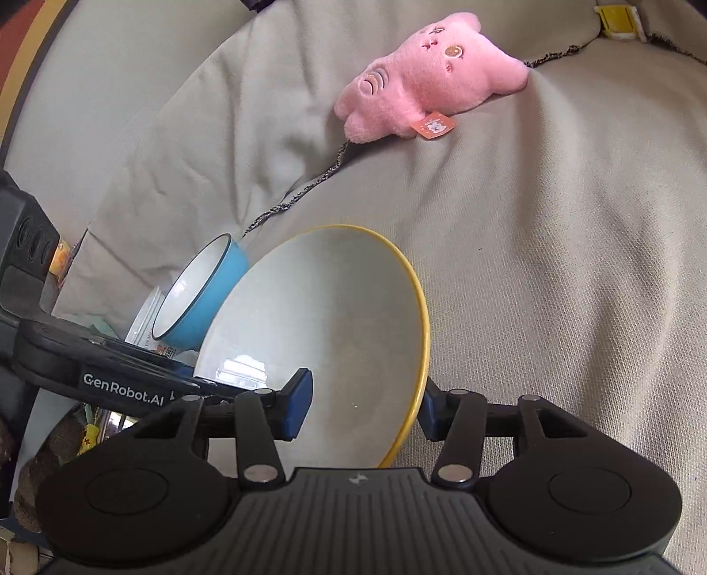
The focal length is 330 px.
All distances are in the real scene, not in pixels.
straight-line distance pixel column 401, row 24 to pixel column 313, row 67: 141 millimetres
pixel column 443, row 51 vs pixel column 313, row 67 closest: pixel column 443, row 51
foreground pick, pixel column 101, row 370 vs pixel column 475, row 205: pixel column 101, row 370
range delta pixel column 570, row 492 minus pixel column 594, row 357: -76 millimetres
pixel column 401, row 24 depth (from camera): 338 millimetres
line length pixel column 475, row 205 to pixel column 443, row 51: 220 millimetres
